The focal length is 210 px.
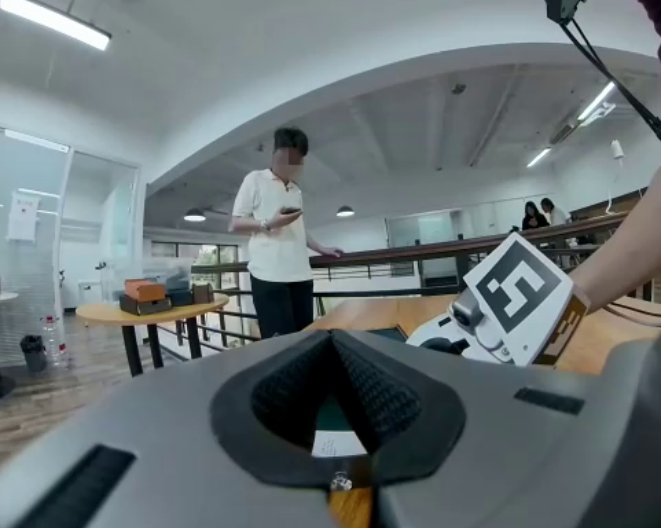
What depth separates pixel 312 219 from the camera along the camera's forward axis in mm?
7020

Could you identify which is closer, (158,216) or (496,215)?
(158,216)

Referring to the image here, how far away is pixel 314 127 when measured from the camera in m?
3.627

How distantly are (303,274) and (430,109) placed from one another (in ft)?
13.911

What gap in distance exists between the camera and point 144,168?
213.8 centimetres

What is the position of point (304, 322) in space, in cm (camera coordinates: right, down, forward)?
(-15.0, 34.1, 119.9)

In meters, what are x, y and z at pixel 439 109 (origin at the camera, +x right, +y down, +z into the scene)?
(2.187, -2.995, 3.121)

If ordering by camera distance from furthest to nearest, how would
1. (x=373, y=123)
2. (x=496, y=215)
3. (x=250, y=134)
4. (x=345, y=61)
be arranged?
(x=496, y=215) → (x=373, y=123) → (x=250, y=134) → (x=345, y=61)

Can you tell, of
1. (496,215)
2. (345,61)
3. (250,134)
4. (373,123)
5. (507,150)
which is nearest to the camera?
(345,61)

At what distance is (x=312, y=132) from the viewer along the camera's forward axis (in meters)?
3.797

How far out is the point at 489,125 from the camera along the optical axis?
3.394 metres

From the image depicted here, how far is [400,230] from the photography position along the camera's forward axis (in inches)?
256.35

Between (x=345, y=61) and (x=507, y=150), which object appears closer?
(x=345, y=61)

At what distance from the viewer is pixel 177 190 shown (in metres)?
4.655

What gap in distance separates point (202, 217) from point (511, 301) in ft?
17.747

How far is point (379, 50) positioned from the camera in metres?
0.992

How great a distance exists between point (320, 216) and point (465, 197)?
479.7 cm

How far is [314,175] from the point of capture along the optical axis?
224.20 inches

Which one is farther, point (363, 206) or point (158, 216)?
point (363, 206)

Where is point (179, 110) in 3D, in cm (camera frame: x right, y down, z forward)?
(-215.3, -206.4, 202.5)

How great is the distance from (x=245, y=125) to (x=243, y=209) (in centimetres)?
109.0

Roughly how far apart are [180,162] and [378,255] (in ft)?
7.943

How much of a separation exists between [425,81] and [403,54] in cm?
243.7
